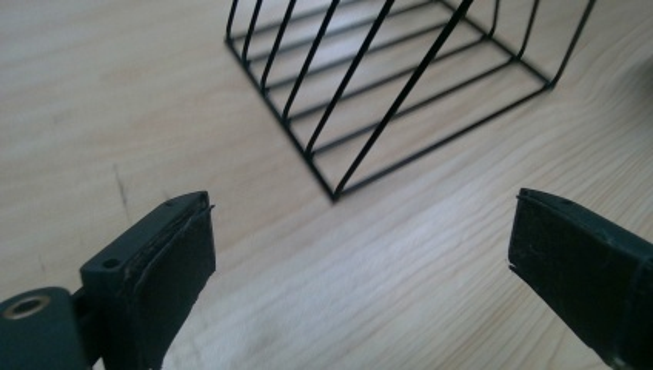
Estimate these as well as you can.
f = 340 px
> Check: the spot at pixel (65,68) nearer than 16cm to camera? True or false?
false
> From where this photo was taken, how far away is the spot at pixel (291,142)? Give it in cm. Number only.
20.9
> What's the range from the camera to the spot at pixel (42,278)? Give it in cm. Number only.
16.2
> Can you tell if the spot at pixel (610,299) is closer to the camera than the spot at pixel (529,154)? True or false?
true
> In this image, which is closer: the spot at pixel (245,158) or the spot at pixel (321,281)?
spot at pixel (321,281)
